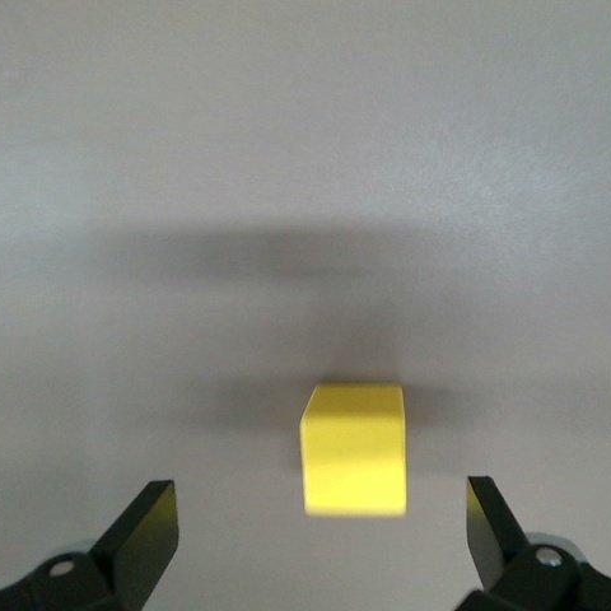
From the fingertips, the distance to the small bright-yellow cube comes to 0.070 m.
